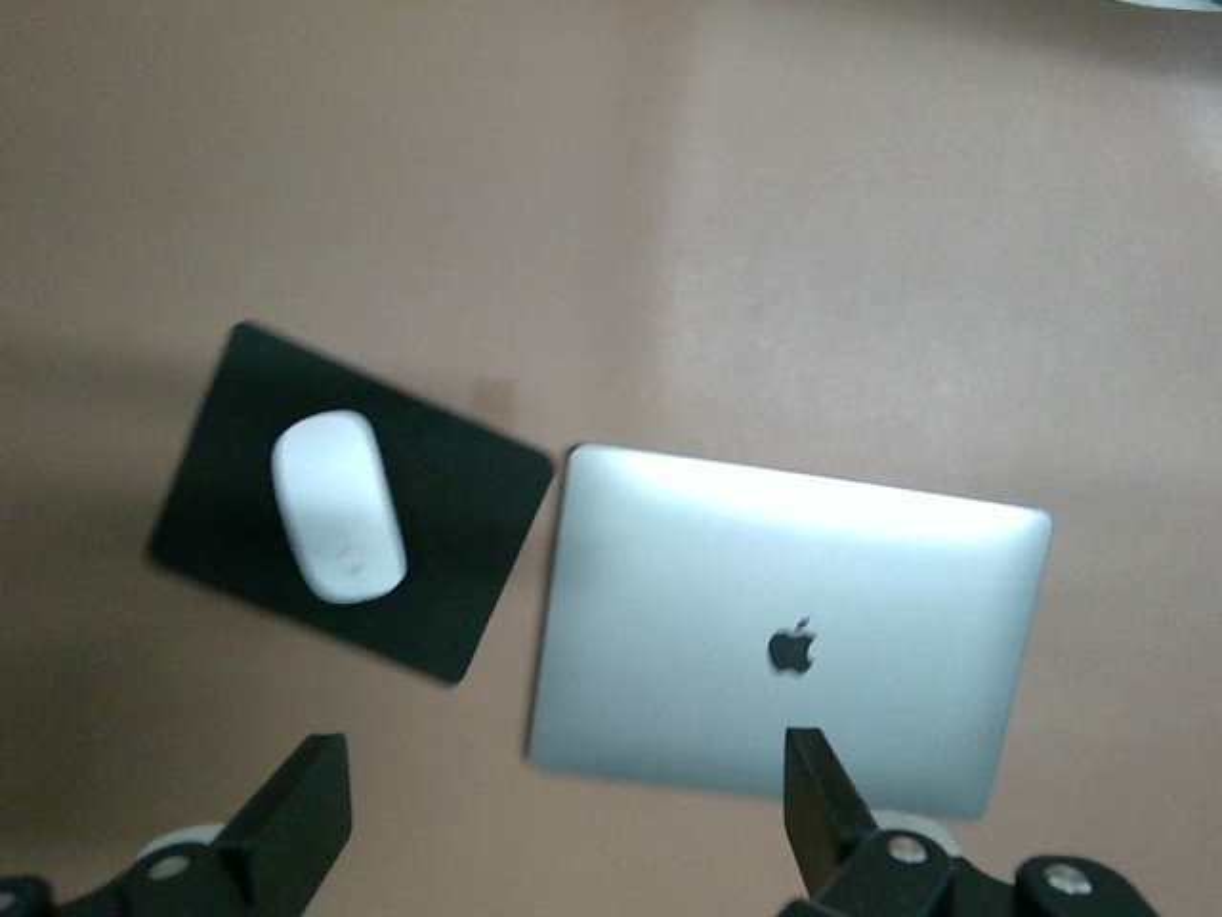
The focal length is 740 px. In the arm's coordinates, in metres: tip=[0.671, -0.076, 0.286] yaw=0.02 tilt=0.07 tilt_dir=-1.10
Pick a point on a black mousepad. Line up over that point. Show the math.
Black mousepad: pixel (459, 554)
Going straight down, the gripper lands at: (585, 499)
Gap right in the picture ≈ -0.079 m
Gap up in the picture ≈ -0.033 m
Picture right, in the arm's axes = (cos(yaw), sin(yaw)) = (cos(0.02), sin(0.02)) = (1.000, 0.020)
Picture up, in the arm's axes = (-sin(yaw), cos(yaw)) = (-0.020, 1.000)
Move = gap right × picture right + gap up × picture up = -0.079 × (1.000, 0.020) + (-0.033) × (-0.020, 1.000) = (-0.078, -0.035) m
New position = tip + move = (0.671, -0.076) + (-0.078, -0.035) = (0.593, -0.111) m
Distance to move = √((-0.078)² + (-0.035)²) = 0.085 m
Lined up before moving (within 0.02 m)? 0.085 ≥ 0.02, so no
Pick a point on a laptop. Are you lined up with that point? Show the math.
Laptop: pixel (787, 621)
Going straight down, the gripper lands at: (585, 499)
Gap right in the picture ≈ 0.123 m
Gap up in the picture ≈ -0.080 m
Picture right, in the arm's axes = (cos(yaw), sin(yaw)) = (cos(0.02), sin(0.02)) = (1.000, 0.020)
Picture up, in the arm's axes = (-sin(yaw), cos(yaw)) = (-0.020, 1.000)
Move = gap right × picture right + gap up × picture up = 0.123 × (1.000, 0.020) + (-0.080) × (-0.020, 1.000) = (0.125, -0.078) m
New position = tip + move = (0.671, -0.076) + (0.125, -0.078) = (0.796, -0.154) m
Distance to move = √(0.125² + (-0.078)²) = 0.147 m
Lined up (within 0.02 m)? 0.147 ≥ 0.02, so no
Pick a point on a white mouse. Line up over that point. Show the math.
White mouse: pixel (338, 505)
Going straight down, the gripper lands at: (585, 499)
Gap right in the picture ≈ -0.142 m
Gap up in the picture ≈ 0.004 m
Picture right, in the arm's axes = (cos(yaw), sin(yaw)) = (cos(0.02), sin(0.02)) = (1.000, 0.020)
Picture up, in the arm's axes = (-sin(yaw), cos(yaw)) = (-0.020, 1.000)
Move = gap right × picture right + gap up × picture up = -0.142 × (1.000, 0.020) + 0.004 × (-0.020, 1.000) = (-0.142, 0.001) m
New position = tip + move = (0.671, -0.076) + (-0.142, 0.001) = (0.529, -0.075) m
Distance to move = √((-0.142)² + 0.001²) = 0.142 m
Lined up before moving (within 0.02 m)? 0.142 ≥ 0.02, so no
